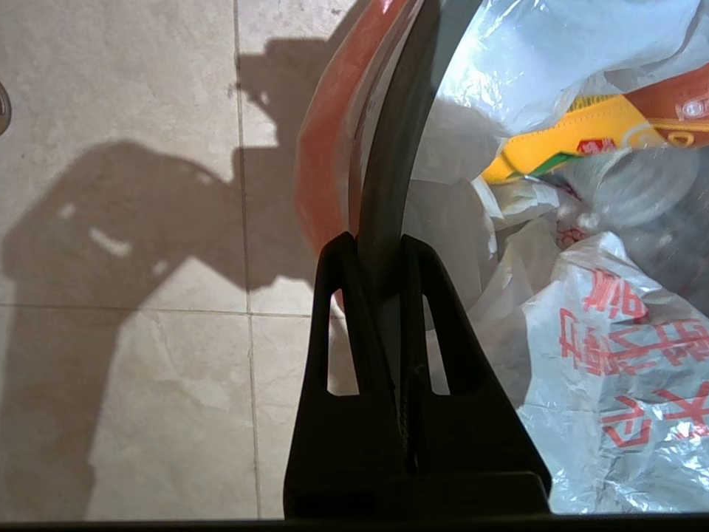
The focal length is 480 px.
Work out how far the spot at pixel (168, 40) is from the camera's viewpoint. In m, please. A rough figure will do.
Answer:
0.37 meters
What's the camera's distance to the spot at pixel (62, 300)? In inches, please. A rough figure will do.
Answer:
17 inches
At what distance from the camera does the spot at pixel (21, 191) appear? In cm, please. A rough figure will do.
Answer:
40 centimeters
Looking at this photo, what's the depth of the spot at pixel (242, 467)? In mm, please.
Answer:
498 millimeters
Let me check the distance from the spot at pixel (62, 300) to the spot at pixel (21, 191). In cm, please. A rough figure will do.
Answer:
10 centimeters
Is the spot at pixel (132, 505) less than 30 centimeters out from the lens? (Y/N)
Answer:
N
